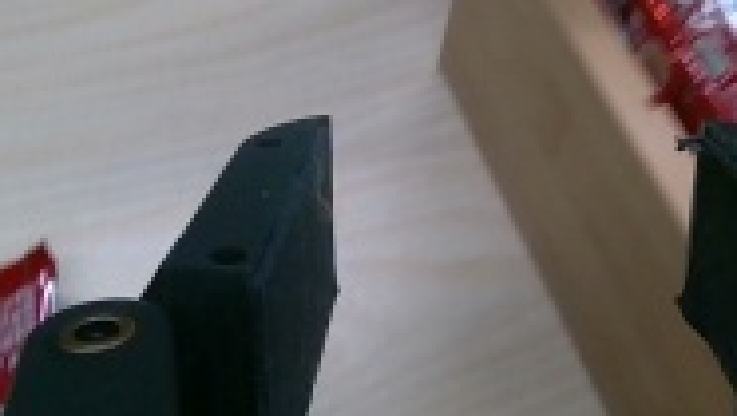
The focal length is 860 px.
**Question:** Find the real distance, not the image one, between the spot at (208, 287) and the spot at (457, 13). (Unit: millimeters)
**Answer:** ~200 millimeters

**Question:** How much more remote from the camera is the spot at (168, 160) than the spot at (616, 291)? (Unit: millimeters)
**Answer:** Depth difference is 55 millimeters.

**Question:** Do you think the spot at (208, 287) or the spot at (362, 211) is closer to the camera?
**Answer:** The closer one is the spot at (208, 287).

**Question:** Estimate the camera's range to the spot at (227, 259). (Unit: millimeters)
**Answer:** The spot at (227, 259) sits about 78 millimeters away.

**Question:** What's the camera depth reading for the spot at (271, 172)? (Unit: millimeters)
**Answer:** Roughly 90 millimeters from the viewpoint.

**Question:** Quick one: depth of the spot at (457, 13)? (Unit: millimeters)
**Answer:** Close to 259 millimeters.

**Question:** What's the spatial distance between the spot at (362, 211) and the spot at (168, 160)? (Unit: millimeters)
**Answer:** About 59 millimeters, straight-line.

